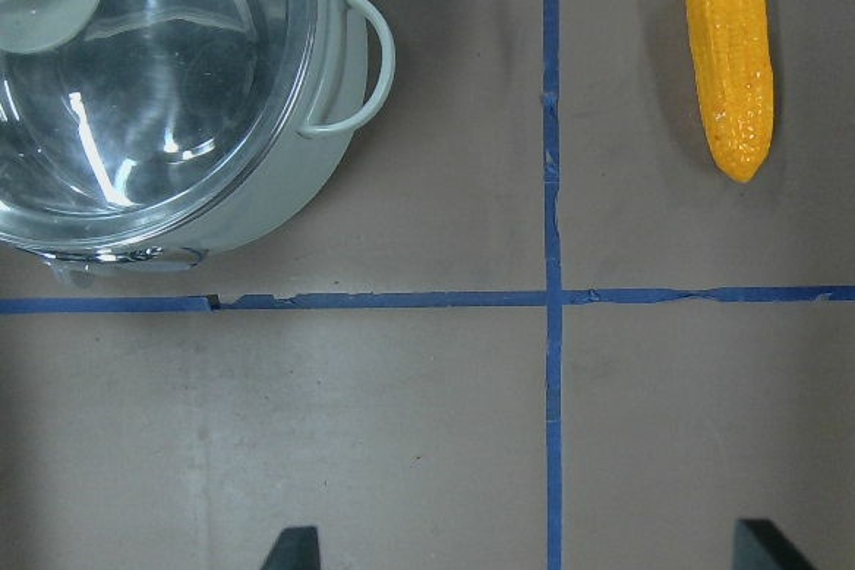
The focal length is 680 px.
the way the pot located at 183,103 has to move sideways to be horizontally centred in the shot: right.
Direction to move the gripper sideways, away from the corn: left.
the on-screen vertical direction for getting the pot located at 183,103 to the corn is up
